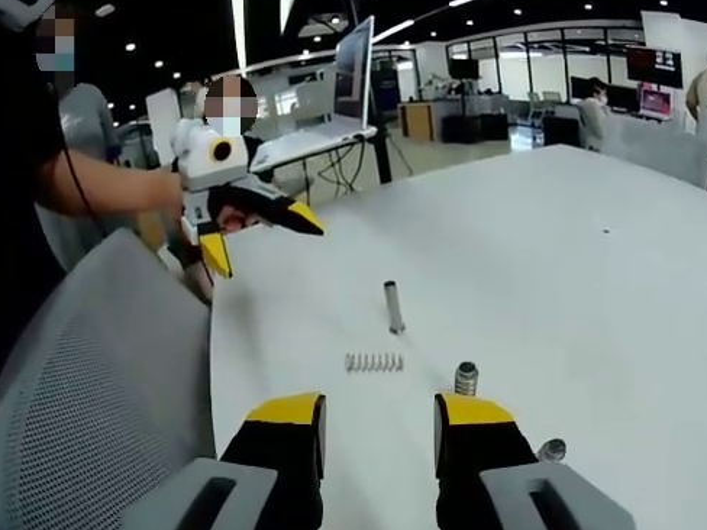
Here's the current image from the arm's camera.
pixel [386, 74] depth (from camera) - 520.1 centimeters
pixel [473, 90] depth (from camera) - 472.4 centimeters
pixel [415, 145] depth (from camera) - 507.5 centimeters
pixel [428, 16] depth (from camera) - 426.9 centimeters
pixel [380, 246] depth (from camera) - 46.7 centimeters
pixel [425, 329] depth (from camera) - 29.7 centimeters
